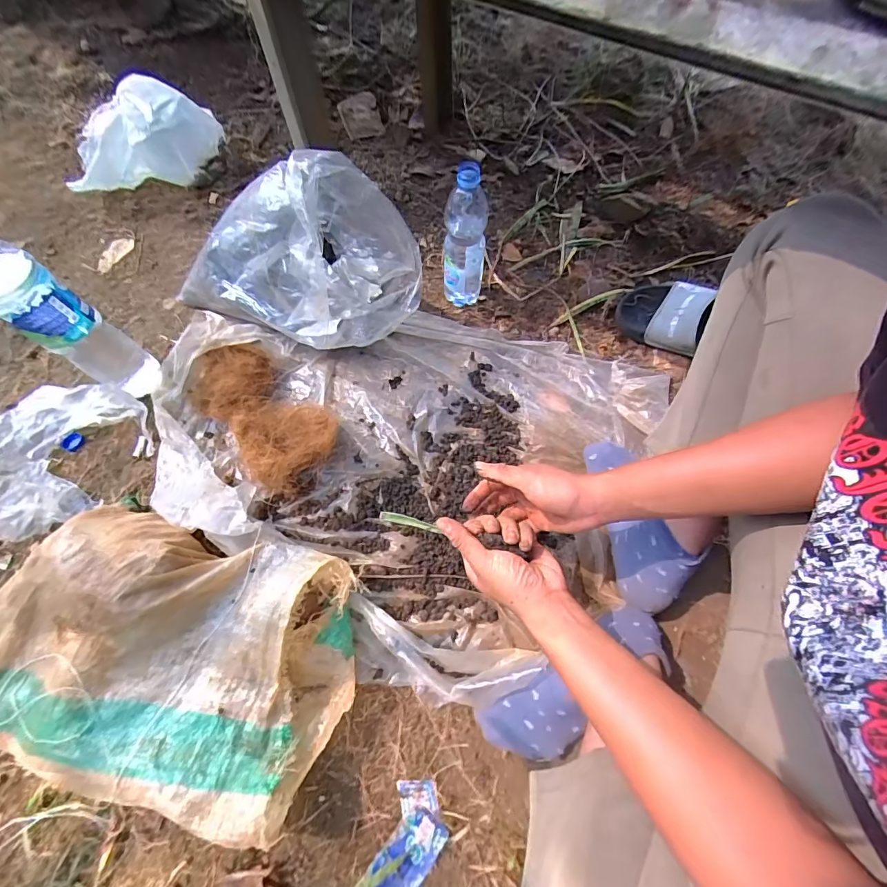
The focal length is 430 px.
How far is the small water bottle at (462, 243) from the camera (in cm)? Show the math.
Opposite edges: (469, 161), (459, 307)
Physical span: about 23.7 cm
Span in pixels = sqrt((469 - 459)^2 + (307 - 161)^2) = 146 px
Depth = focal length * physical span / span in pixels = 430 * 23.7 / 146 = 69.8 cm
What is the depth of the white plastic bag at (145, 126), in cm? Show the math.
Opposite edges: (81, 133), (225, 133)
Physical span: about 30.1 cm
Span in pixels = 225 - 81 = 144 px
Depth = focal length * physical span / span in pixels = 430 * 30.1 / 144 = 89.9 cm
